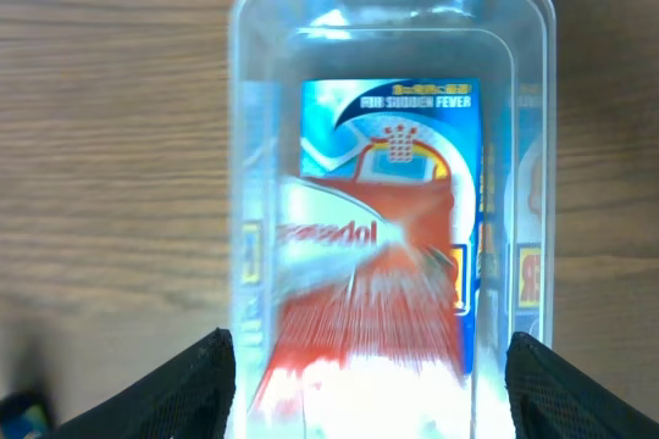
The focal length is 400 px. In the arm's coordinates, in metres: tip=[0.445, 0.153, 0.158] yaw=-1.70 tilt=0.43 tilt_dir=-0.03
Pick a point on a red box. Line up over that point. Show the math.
Red box: pixel (363, 306)
Spot straight below the gripper: (380, 280)
Offset right in the picture: about -0.010 m
Offset up in the picture: about -0.014 m
Picture right, in the arm's axes = (cos(yaw), sin(yaw)) = (cos(-1.70), sin(-1.70)) = (-0.129, -0.992)
Picture up, in the arm's axes = (-sin(yaw), cos(yaw)) = (0.992, -0.129)
Move = offset right * picture right + offset up * picture up = -0.010 * (-0.129, -0.992) + (-0.014) * (0.992, -0.129) = (-0.013, 0.012) m
New position = tip + move = (0.445, 0.153) + (-0.013, 0.012) = (0.432, 0.165) m
Length of the move = sqrt((-0.013)^2 + 0.012^2) = 0.018 m
Lined up before moving (within 0.02 m)? 0.018 < 0.02, so yes
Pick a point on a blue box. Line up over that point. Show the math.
Blue box: pixel (392, 116)
Spot straight below the gripper: (380, 280)
Offset right in the picture: about 0.006 m
Offset up in the picture: about 0.092 m
Picture right, in the arm's axes = (cos(yaw), sin(yaw)) = (cos(-1.70), sin(-1.70)) = (-0.129, -0.992)
Picture up, in the arm's axes = (-sin(yaw), cos(yaw)) = (0.992, -0.129)
Move = offset right * picture right + offset up * picture up = 0.006 * (-0.129, -0.992) + 0.092 * (0.992, -0.129) = (0.090, -0.018) m
New position = tip + move = (0.445, 0.153) + (0.090, -0.018) = (0.535, 0.135) m
Length of the move = sqrt(0.090^2 + (-0.018)^2) = 0.092 m
Lined up before moving (within 0.02 m)? 0.092 >= 0.02, so no
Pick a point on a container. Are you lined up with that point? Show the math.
Container: pixel (526, 146)
Spot straight below the gripper: (380, 280)
Offset right in the picture: about 0.093 m
Offset up in the picture: about 0.082 m
Picture right, in the arm's axes = (cos(yaw), sin(yaw)) = (cos(-1.70), sin(-1.70)) = (-0.129, -0.992)
Picture up, in the arm's axes = (-sin(yaw), cos(yaw)) = (0.992, -0.129)
Move = offset right * picture right + offset up * picture up = 0.093 * (-0.129, -0.992) + 0.082 * (0.992, -0.129) = (0.069, -0.103) m
New position = tip + move = (0.445, 0.153) + (0.069, -0.103) = (0.514, 0.050) m
Length of the move = sqrt(0.069^2 + (-0.103)^2) = 0.124 m
Lined up (within 0.02 m)? 0.124 >= 0.02, so no
